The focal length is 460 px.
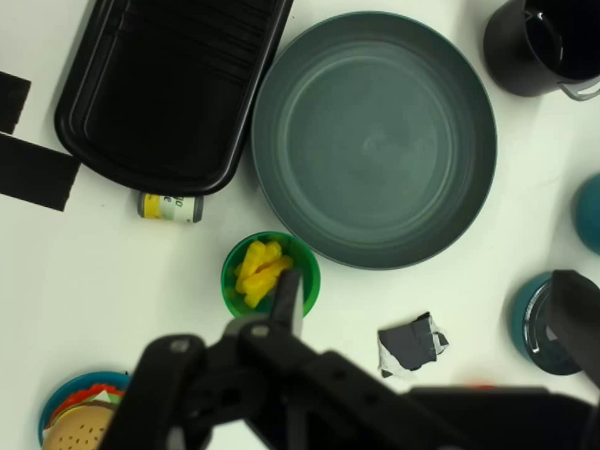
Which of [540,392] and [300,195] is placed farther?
[300,195]

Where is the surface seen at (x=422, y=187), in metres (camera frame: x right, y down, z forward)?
(0.130, -0.040, 0.479)

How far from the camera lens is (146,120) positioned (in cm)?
43.2

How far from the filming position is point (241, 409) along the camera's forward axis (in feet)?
0.387

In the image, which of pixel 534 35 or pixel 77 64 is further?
pixel 534 35

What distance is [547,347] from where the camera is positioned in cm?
48.7

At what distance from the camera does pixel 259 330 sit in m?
0.115

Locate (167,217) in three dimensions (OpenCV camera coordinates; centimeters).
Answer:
(-11.7, -0.7, 42.0)

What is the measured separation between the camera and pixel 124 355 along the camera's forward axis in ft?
1.429

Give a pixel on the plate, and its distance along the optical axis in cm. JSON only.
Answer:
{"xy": [371, 143], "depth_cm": 47.2}

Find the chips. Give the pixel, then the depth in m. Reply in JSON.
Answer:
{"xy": [254, 268], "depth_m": 0.393}

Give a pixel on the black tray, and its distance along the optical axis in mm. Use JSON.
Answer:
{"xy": [152, 100], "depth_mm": 433}

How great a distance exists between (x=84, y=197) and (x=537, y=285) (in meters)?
0.465

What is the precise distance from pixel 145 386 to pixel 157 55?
39.7 cm

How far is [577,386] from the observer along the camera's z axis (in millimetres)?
526

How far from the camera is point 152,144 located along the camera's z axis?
433 mm

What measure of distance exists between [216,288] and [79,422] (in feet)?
0.497

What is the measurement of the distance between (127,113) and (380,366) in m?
0.353

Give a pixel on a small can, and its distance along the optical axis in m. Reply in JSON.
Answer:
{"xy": [171, 207], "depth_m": 0.416}

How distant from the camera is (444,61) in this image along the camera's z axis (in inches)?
18.57

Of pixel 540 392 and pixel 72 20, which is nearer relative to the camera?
pixel 540 392
